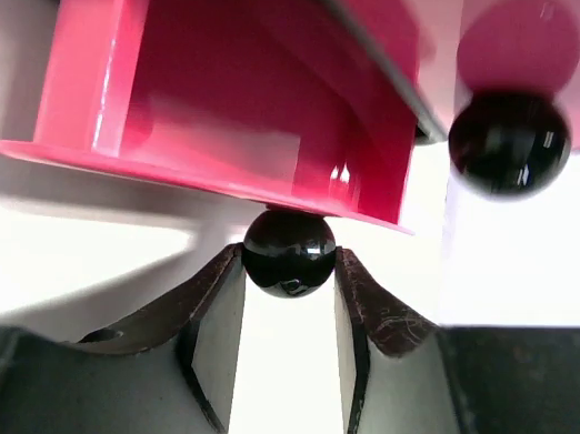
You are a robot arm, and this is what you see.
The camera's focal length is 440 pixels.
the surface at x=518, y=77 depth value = 10 centimeters
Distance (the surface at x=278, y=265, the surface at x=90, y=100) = 8 centimeters
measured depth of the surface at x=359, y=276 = 11 centimeters
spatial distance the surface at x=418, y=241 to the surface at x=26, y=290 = 40 centimeters
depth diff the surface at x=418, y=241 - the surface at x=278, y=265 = 32 centimeters
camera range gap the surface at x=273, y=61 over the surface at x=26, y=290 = 5 centimeters
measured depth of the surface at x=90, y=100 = 7 centimeters
